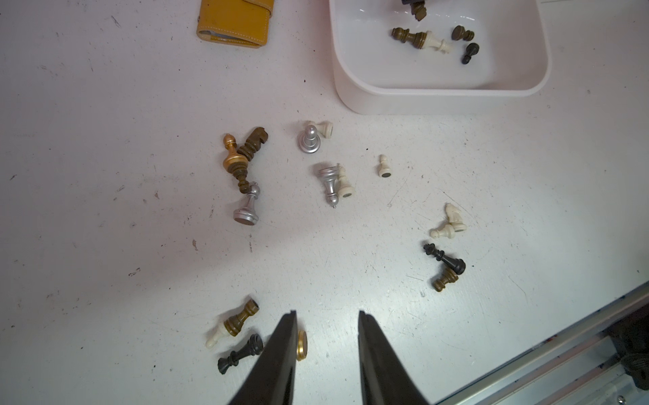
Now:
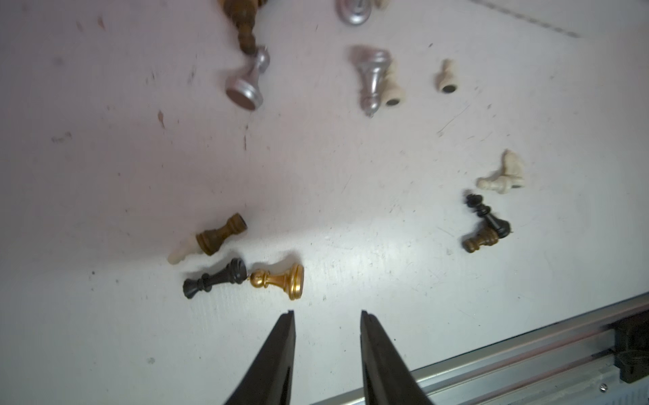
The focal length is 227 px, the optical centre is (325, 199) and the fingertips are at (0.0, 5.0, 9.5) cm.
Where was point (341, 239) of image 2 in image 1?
[331, 302]
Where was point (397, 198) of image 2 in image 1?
[368, 260]
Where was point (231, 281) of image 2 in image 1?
[252, 353]
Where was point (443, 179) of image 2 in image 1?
[401, 237]
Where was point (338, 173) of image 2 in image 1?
[320, 252]
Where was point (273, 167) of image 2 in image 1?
[272, 259]
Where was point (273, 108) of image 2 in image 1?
[266, 219]
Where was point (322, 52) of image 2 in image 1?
[293, 174]
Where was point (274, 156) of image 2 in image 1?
[272, 251]
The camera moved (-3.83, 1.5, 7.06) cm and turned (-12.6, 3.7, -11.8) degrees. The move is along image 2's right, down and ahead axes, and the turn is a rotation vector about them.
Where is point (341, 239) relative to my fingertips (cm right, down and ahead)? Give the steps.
Same point in image 1: (331, 302)
Lens distortion: small
With the camera's turn undone = (331, 302) rotated by (12.6, -3.7, 11.8) degrees = (302, 245)
Shift in x = 302 − 341 = -39 px
Pixels from centre = 302 − 325 = -23 px
Depth = (focal length × move right − pixels from centre × move ahead) / shift = (227 × (-3.83) − (-23) × 7.06) / (-39) = (-869.41 − (-162.38)) / (-39) = -707.03 / (-39) = 18.1 cm
Right of the camera ≈ 1.3 cm
Down from the camera ≈ 3.0 cm
Offset = (right, down, depth) − fingertips = (1.3, 3.0, 18.1) − (0.0, 5.0, 9.5) = (1.3, -2.0, 8.6) cm
If I closed now, would that point be between the fingertips? no
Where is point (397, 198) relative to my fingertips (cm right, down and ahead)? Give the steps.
Same point in image 1: (368, 260)
Lens distortion: small
With the camera's turn undone = (368, 260) rotated by (12.6, -3.7, 11.8) degrees = (344, 214)
Shift in x = 344 − 397 = -53 px
Pixels from centre = 344 − 325 = 19 px
Depth = (focal length × move right − pixels from centre × move ahead) / shift = (227 × (-3.83) − 19 × 7.06) / (-53) = (-869.41 − 134.14) / (-53) = -1003.55 / (-53) = 18.9 cm
Right of the camera = (x − centre x) × depth / focal length = (397 − 325) × 18.9 / 227 = 6.0 cm
Down from the camera = (y − centre y) × depth / focal length = (198 − 199) × 18.9 / 227 = -0.1 cm
Offset = (right, down, depth) − fingertips = (6.0, -0.1, 18.9) − (0.0, 5.0, 9.5) = (6.0, -5.1, 9.4) cm
If I closed now, would that point be between the fingertips? no
